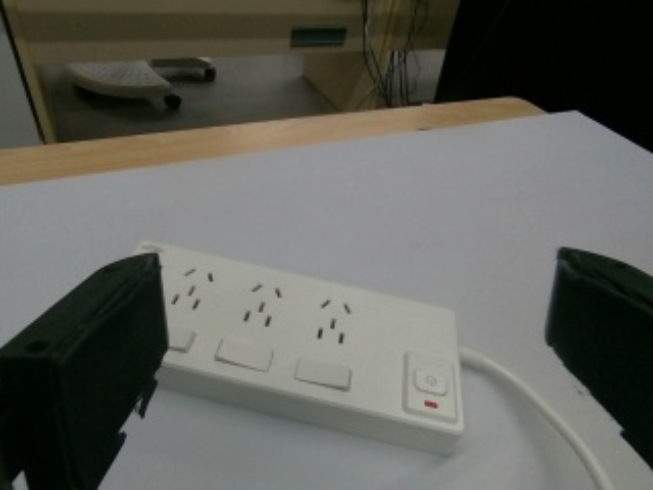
**Depth-wise, which is further back, the spot at (290, 127) or the spot at (427, 380)?
[A] the spot at (427, 380)
[B] the spot at (290, 127)**
[B] the spot at (290, 127)

**Identify the one closer to the camera: the spot at (123, 25) or the spot at (303, 88).
[A] the spot at (303, 88)
[B] the spot at (123, 25)**
[B] the spot at (123, 25)

**Estimate depth: the spot at (360, 276).
[A] 33.4cm
[B] 20.3cm**
[A] 33.4cm

**Kindly provide the distance between the spot at (290, 127) and the spot at (123, 25).
[A] 20.8cm
[B] 99.2cm
[C] 45.5cm
[D] 216.5cm**
[B] 99.2cm

**Determine whether the spot at (260, 319) is located at a distance greater than 30cm from the camera.
[A] No
[B] Yes**
[A] No

**what is distance of the spot at (233, 192) to the camera
[A] 38.7cm
[B] 275.9cm
[C] 74.5cm
[D] 143.4cm**
[A] 38.7cm

**Estimate how far the spot at (360, 276) lies from the spot at (260, 319) in the physical scene.
[A] 17.4cm
[B] 10.1cm**
[B] 10.1cm

